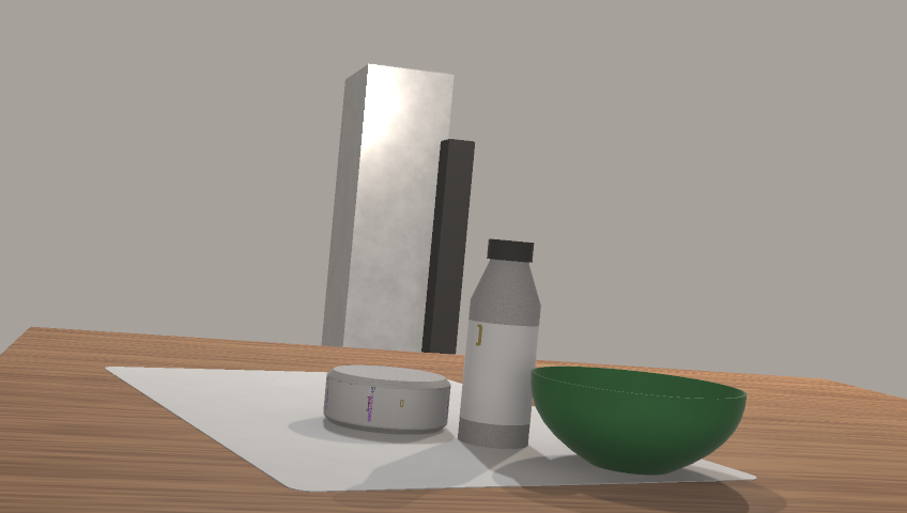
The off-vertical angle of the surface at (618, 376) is 4 degrees.
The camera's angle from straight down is 89 degrees.
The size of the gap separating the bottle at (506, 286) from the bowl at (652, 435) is 5 mm.
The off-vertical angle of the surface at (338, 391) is 0 degrees.
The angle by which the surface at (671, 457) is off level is 40 degrees.
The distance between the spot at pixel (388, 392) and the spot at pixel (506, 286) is 103 mm.
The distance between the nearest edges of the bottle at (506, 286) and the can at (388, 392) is 14 mm.
